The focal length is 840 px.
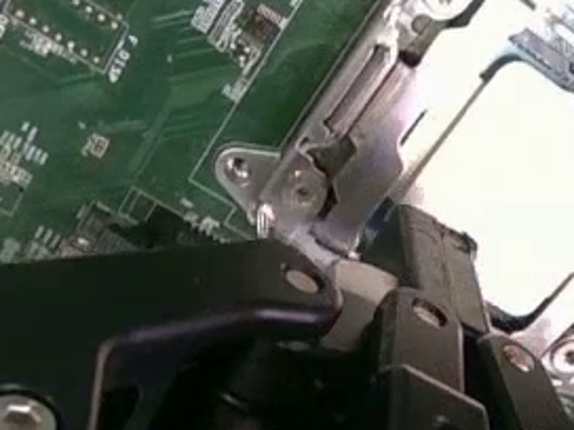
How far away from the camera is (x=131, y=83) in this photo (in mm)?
167

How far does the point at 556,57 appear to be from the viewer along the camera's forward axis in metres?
0.155

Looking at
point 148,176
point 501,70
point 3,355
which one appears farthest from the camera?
point 148,176

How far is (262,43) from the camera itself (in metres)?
0.161

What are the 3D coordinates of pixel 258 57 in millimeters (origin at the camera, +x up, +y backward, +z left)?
(29, -163, 5)

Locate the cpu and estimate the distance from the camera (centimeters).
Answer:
(551, 169), 15.9 centimeters

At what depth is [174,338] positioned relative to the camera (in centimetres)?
9.3

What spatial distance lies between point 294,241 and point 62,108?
5.2 cm

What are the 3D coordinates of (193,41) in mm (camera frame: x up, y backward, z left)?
(32, -162, 17)

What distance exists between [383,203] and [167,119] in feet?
0.149

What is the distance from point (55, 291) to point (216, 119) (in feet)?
0.276

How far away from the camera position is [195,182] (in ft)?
0.572

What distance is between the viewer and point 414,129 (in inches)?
6.26

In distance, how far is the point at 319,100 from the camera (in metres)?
0.162

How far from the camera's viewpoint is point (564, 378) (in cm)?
18.3

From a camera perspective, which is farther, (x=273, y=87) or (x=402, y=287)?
(x=273, y=87)

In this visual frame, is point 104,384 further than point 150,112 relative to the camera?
No
